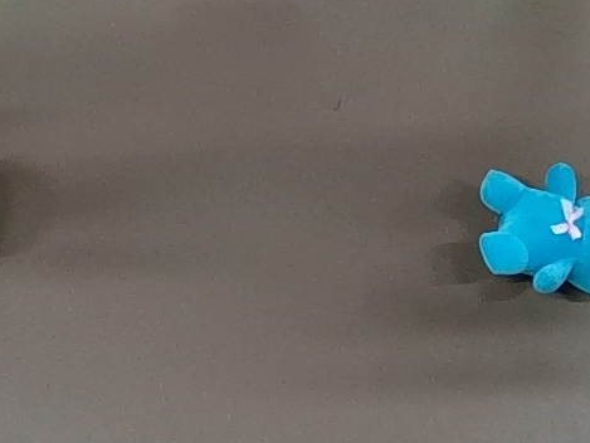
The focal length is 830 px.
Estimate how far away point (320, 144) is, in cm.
117.2
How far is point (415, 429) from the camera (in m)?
1.031
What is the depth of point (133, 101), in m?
1.206
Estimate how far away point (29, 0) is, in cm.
127.3
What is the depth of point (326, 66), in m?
1.224
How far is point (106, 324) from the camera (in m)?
1.087
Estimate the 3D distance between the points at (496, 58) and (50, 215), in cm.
68.1
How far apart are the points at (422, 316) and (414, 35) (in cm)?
42.7
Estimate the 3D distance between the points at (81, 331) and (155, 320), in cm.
9.8
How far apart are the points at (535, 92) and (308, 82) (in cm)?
32.4
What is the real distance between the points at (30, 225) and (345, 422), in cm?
49.6
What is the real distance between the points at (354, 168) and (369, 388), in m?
0.304
